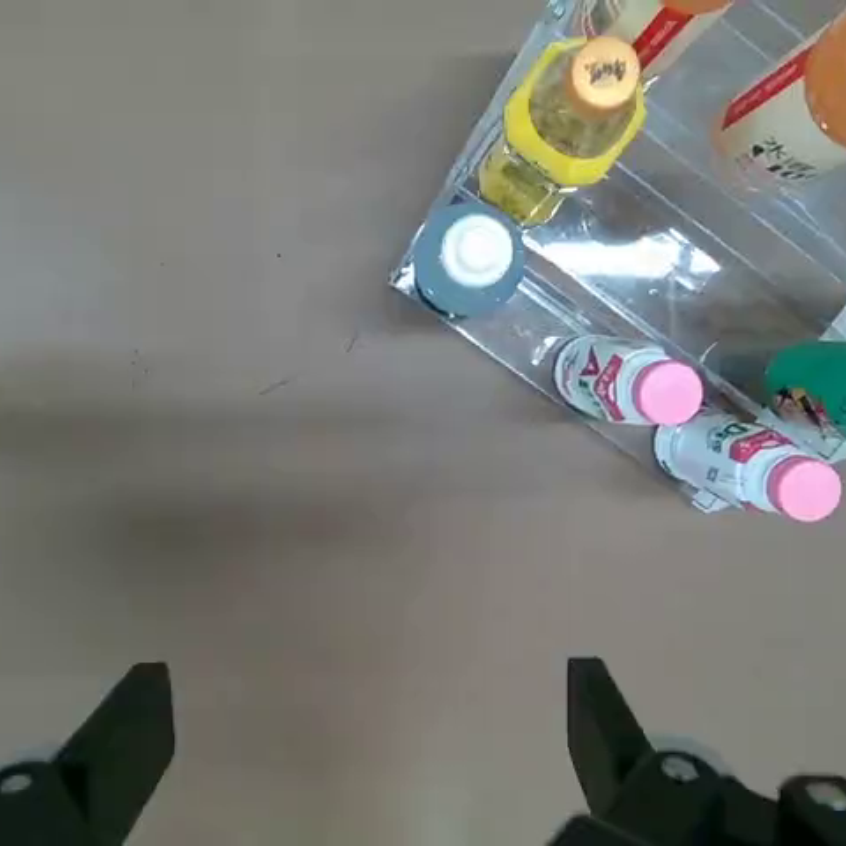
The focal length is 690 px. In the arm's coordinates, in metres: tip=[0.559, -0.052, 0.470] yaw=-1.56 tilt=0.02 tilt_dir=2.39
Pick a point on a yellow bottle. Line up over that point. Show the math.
Yellow bottle: pixel (577, 110)
Where the gripper would land: (412, 419)
Gap right in the image ≈ 0.079 m
Gap up in the image ≈ 0.171 m
Image right, in the arm's axes = (cos(yaw), sin(yaw)) = (cos(-1.56), sin(-1.56)) = (0.011, -1.000)
Image up, in the arm's axes = (-sin(yaw), cos(yaw)) = (1.000, 0.011)
Move = gap right * image right + gap up * image up = 0.079 * (0.011, -1.000) + 0.171 * (1.000, 0.011) = (0.172, -0.077) m
Target = tip + move = (0.559, -0.052) + (0.172, -0.077) = (0.731, -0.129) m
Distance to move = sqrt(0.172^2 + (-0.077)^2) = 0.188 m
Lined up to begin with (within 0.02 m)? 0.188 >= 0.02, so no
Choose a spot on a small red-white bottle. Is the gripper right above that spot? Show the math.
Small red-white bottle: pixel (725, 457)
Where the gripper would land: (412, 419)
Gap right in the image ≈ 0.225 m
Gap up in the image ≈ -0.012 m
Image right, in the arm's axes = (cos(yaw), sin(yaw)) = (cos(-1.56), sin(-1.56)) = (0.011, -1.000)
Image up, in the arm's axes = (-sin(yaw), cos(yaw)) = (1.000, 0.011)
Move = gap right * image right + gap up * image up = 0.225 * (0.011, -1.000) + (-0.012) * (1.000, 0.011) = (-0.010, -0.225) m
Target = tip + move = (0.559, -0.052) + (-0.010, -0.225) = (0.549, -0.277) m
Distance to move = sqrt((-0.010)^2 + (-0.225)^2) = 0.225 m
Lined up (within 0.02 m)? 0.225 >= 0.02, so no
